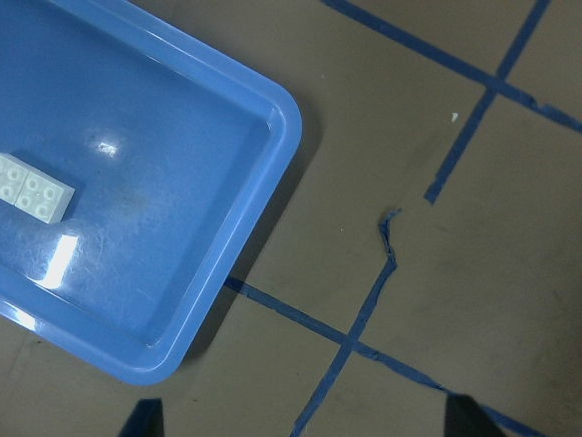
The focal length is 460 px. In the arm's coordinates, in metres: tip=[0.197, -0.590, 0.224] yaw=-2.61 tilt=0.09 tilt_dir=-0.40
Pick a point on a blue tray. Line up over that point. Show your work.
Blue tray: pixel (172, 140)
Spot straight below the gripper: (297, 296)
Offset right in the picture ≈ -0.099 m
Offset up in the picture ≈ 0.134 m
Picture right, in the arm's axes = (cos(yaw), sin(yaw)) = (cos(-2.61), sin(-2.61)) = (-0.862, -0.507)
Picture up, in the arm's axes = (-sin(yaw), cos(yaw)) = (0.507, -0.862)
Move = offset right * picture right + offset up * picture up = -0.099 * (-0.862, -0.507) + 0.134 * (0.507, -0.862) = (0.153, -0.065) m
Goal = tip + move = (0.197, -0.590) + (0.153, -0.065) = (0.350, -0.655) m
Length of the move = sqrt(0.153^2 + (-0.065)^2) = 0.166 m
Lined up before moving (within 0.02 m)? 0.166 >= 0.02, so no
